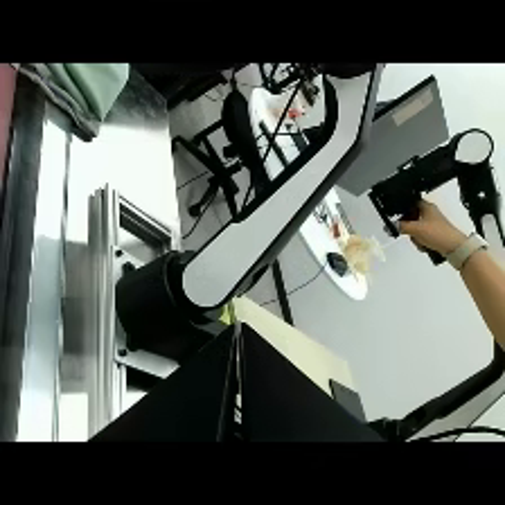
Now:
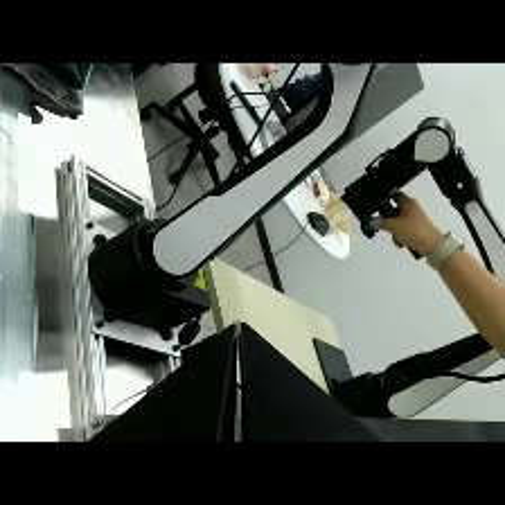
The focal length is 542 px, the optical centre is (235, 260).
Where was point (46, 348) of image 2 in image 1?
[68, 373]
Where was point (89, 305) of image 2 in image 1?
[113, 333]
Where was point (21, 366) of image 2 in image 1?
[44, 390]
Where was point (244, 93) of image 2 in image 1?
[272, 133]
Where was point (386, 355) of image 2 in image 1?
[398, 402]
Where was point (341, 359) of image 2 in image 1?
[355, 401]
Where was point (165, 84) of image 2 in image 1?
[192, 120]
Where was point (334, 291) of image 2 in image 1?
[348, 334]
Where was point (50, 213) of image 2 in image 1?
[82, 239]
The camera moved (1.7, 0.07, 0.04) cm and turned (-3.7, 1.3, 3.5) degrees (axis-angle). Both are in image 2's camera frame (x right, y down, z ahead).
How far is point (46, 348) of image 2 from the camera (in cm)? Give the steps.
Same point in image 1: (68, 373)
Lens distortion: small
Without the rotation = (68, 373) rotated by (3.7, -1.3, -3.5) degrees = (63, 348)
Shift in x = 63 - 46 = 17 px
Pixels from centre = 63 - 235 = -172 px
Depth = (focal length × move right - pixels from centre × move ahead) / shift = (542 × 1.7 - (-172) × 0.04) / 17 = (921.4 - (-6.88)) / 17 = 928.28 / 17 = 54.6 cm
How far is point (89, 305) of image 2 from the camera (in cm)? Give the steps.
Same point in image 1: (113, 333)
Lens distortion: small
Without the rotation = (113, 333) rotated by (3.7, -1.3, -3.5) degrees = (105, 306)
Shift in x = 105 - 89 = 16 px
Pixels from centre = 105 - 235 = -130 px
Depth = (focal length × move right - pixels from centre × move ahead) / shift = (542 × 1.7 - (-130) × 0.04) / 16 = (921.4 - (-5.2)) / 16 = 926.6 / 16 = 57.9 cm
